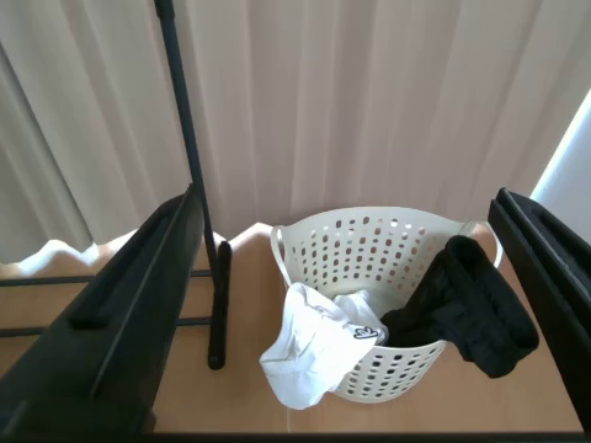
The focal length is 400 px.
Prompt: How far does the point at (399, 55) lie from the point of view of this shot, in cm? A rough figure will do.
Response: It's about 95 cm away.

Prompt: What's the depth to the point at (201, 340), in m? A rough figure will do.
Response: About 1.06 m from the camera.

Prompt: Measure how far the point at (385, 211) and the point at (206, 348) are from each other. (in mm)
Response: Best guess: 583 mm.

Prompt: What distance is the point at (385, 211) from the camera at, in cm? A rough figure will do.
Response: Roughly 97 cm from the viewpoint.

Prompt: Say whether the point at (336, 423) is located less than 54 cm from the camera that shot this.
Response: no

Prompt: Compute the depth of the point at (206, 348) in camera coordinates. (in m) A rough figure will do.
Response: 1.05 m or so.

